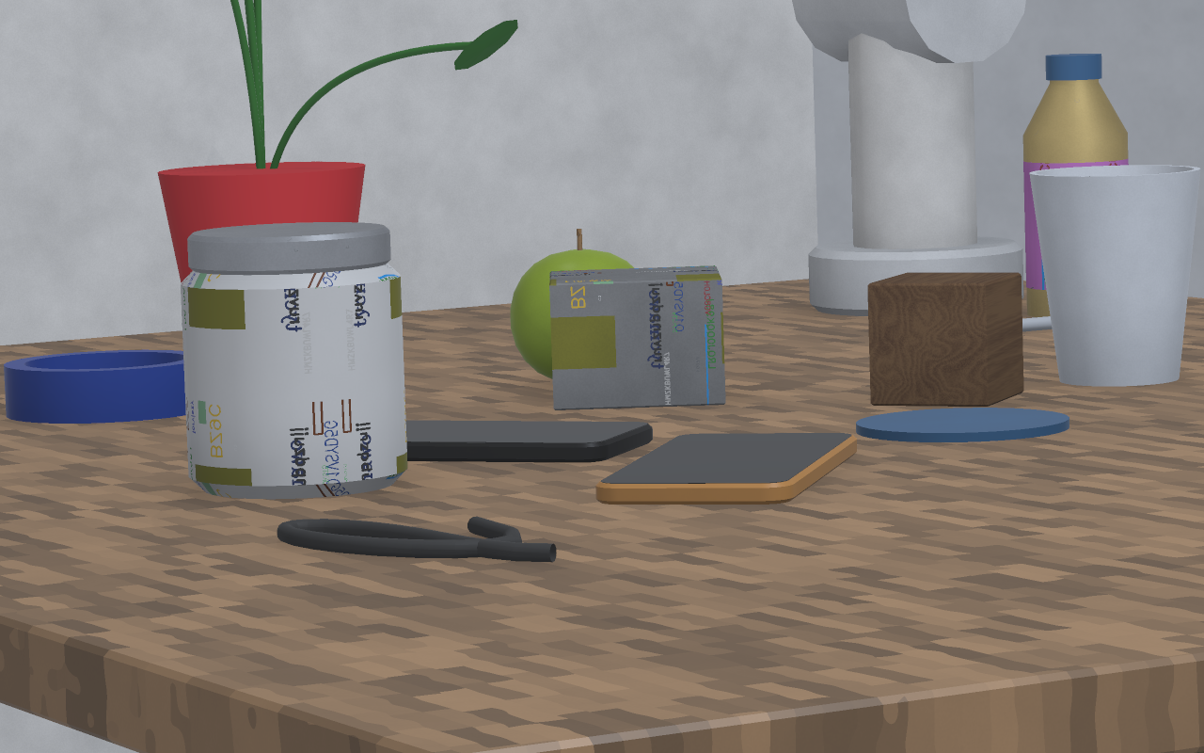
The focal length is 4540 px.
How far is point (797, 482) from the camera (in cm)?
173.8
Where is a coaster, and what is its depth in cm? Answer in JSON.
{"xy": [962, 424], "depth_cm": 192.4}
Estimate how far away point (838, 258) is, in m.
2.475
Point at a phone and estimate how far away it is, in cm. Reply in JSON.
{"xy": [728, 469], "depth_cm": 176.9}
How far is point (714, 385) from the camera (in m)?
2.064
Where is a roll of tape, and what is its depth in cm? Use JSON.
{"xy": [96, 387], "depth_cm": 207.4}
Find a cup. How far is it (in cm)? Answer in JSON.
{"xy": [1116, 268], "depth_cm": 207.5}
